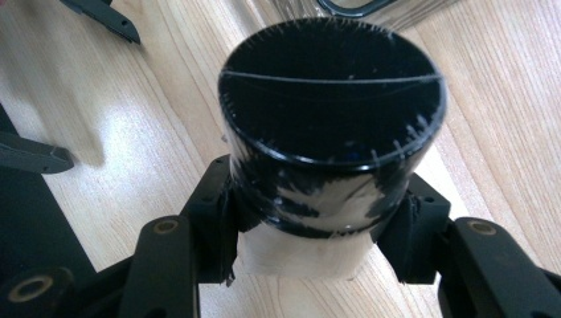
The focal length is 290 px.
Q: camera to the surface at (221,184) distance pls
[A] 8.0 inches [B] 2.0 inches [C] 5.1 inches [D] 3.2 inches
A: [D] 3.2 inches
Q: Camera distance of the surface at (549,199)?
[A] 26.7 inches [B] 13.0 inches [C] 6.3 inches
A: [C] 6.3 inches
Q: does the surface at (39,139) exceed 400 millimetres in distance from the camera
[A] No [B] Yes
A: [A] No
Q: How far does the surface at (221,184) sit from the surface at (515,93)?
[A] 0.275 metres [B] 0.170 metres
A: [B] 0.170 metres
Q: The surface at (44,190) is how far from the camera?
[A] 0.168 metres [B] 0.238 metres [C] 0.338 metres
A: [A] 0.168 metres
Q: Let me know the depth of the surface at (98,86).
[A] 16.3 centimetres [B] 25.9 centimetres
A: [A] 16.3 centimetres
